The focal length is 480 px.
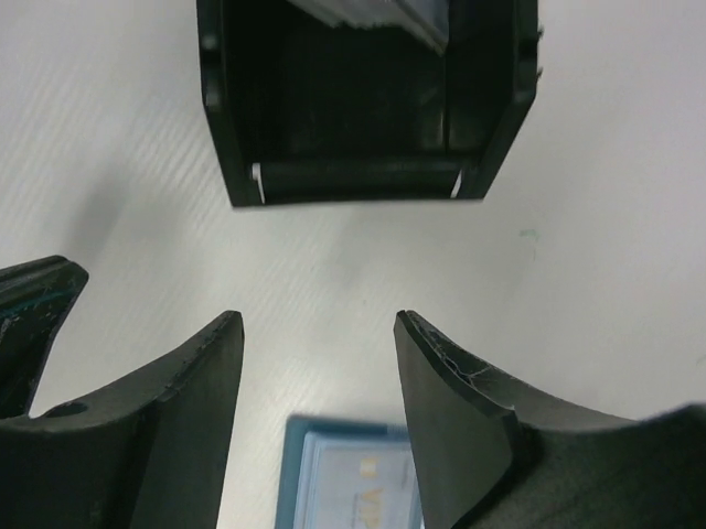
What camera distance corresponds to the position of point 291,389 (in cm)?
27.0

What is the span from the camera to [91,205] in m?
0.24

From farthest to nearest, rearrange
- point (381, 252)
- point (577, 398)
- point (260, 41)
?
point (577, 398)
point (381, 252)
point (260, 41)

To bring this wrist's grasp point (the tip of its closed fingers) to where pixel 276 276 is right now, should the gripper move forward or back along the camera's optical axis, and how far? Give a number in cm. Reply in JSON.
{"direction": "forward", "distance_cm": 10.9}

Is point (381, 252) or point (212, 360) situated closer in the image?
point (212, 360)

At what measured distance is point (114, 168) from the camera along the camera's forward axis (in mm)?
239

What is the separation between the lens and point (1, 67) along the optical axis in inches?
8.86

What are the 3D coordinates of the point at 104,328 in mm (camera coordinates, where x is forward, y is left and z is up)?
(252, 136, -35)

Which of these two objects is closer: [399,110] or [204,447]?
[204,447]

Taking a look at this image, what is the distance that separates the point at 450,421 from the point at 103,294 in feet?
0.72

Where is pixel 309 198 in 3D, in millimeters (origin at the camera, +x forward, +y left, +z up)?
(218, 20, 30)

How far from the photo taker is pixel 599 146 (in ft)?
0.87

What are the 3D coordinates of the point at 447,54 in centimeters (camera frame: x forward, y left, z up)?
(24.1, -4.7, 10.5)

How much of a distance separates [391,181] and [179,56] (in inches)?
4.94

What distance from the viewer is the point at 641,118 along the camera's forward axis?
0.869 ft

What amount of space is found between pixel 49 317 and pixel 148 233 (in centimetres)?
8.2

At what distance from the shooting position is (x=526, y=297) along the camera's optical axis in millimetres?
275

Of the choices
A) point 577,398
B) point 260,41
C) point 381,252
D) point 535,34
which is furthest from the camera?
point 577,398

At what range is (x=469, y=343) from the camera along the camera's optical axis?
27.6cm

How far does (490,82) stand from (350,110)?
0.07 metres

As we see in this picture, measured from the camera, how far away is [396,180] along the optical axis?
21.5 centimetres

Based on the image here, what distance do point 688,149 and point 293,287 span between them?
22.8 cm

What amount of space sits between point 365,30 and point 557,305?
0.18 m

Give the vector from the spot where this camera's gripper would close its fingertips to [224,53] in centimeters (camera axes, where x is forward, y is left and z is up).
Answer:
(1.5, 3.4, 9.1)

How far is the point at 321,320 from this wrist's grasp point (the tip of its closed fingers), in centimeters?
11.6

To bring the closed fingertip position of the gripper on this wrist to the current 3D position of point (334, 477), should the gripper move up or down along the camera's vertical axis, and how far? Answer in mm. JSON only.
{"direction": "down", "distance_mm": 102}
